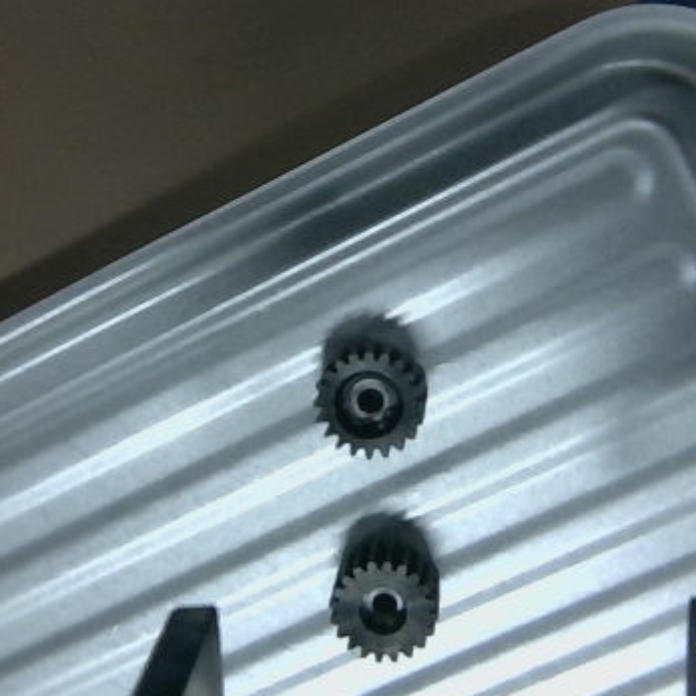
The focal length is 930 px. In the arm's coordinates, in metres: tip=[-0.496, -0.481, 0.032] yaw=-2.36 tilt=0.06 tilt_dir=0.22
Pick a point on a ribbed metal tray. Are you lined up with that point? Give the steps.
Ribbed metal tray: pixel (678, 203)
Spot straight below the gripper: (447, 576)
Offset right in the image ≈ 0.046 m
Offset up in the image ≈ 0.074 m
Image right, in the arm's axes = (cos(yaw), sin(yaw)) = (cos(-2.36), sin(-2.36)) = (-0.710, -0.704)
Image up, in the arm's axes = (-sin(yaw), cos(yaw)) = (0.704, -0.710)
Move = offset right × image right + offset up × image up = 0.046 × (-0.710, -0.704) + 0.074 × (0.704, -0.710) = (0.019, -0.085) m
New position = tip + move = (-0.496, -0.481) + (0.019, -0.085) = (-0.477, -0.566) m
Distance to move = √(0.019² + (-0.085)²) = 0.087 m
Lined up (within 0.02 m)? 0.087 ≥ 0.02, so no
